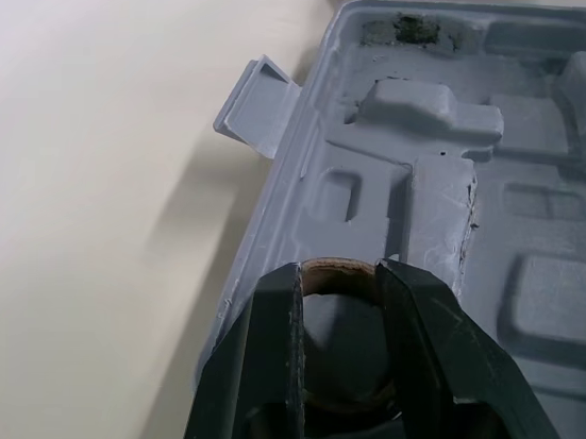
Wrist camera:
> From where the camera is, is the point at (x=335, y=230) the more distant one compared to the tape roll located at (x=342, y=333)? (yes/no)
Yes
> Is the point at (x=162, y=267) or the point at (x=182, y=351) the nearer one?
point at (x=182, y=351)
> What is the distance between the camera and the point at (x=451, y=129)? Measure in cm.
14.7
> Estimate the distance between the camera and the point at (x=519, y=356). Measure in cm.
10.6
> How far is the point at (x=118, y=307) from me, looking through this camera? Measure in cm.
13.7
